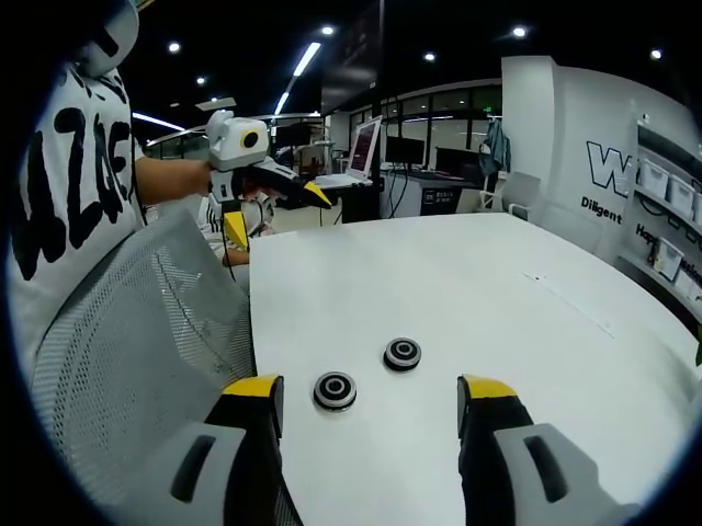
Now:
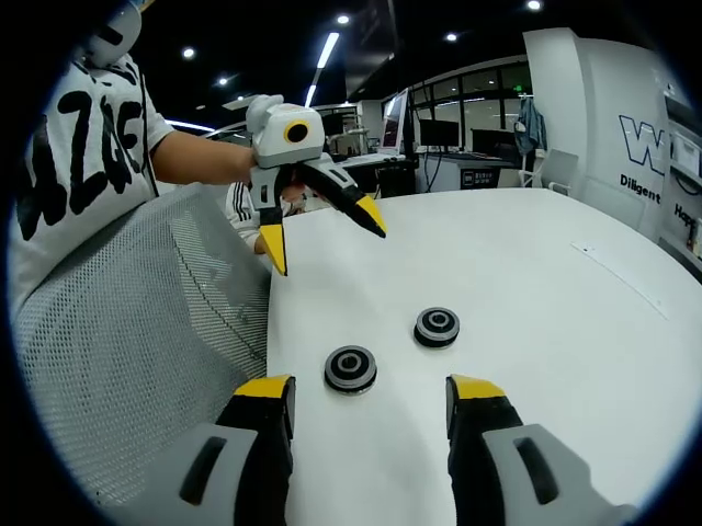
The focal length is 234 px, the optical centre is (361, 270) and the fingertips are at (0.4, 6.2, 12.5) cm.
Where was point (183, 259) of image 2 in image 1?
[174, 288]
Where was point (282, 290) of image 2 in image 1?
[260, 314]
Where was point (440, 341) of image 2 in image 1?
[405, 366]
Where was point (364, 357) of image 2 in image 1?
[347, 382]
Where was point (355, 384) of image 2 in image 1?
[340, 404]
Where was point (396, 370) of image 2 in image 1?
[371, 391]
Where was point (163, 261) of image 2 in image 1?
[154, 290]
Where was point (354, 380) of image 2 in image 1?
[339, 401]
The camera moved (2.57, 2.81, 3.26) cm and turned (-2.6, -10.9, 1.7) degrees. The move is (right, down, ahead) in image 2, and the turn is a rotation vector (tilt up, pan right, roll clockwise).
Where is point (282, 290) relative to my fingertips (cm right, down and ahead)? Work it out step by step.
Match in image 1: (260, 314)
Lens distortion: too large to triangulate
Depth by eye: about 31.2 cm
Right of the camera: about -11.0 cm
Down from the camera: about 2.8 cm
Offset = (right, down, depth) - fingertips = (-11.0, 2.8, 31.2) - (0.4, 6.2, 12.5) = (-11.4, -3.4, 18.7) cm
If I closed now, would that point be between the fingertips? no
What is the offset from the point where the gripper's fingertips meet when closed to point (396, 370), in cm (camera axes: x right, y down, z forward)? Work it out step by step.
Match in image 1: (371, 391)
Lens distortion: small
With the camera's turn undone = (371, 391) rotated by (2.6, 10.9, -1.7) degrees = (419, 380)
Disparity in x = 419 - 396 = 23 px
Pixels from centre = 419 - 361 = 58 px
Depth = (focal length * move right - pixels from centre * move ahead) / disparity = (234 * 2.57 - 58 * 3.26) / 23 = (601.38 - 189.08) / 23 = 412.3 / 23 = 17.9 cm
Right of the camera: about 2.9 cm
Down from the camera: about 8.3 cm
Offset = (right, down, depth) - fingertips = (2.9, 8.3, 17.9) - (0.4, 6.2, 12.5) = (2.5, 2.1, 5.4) cm
If I closed now, would that point be between the fingertips? no
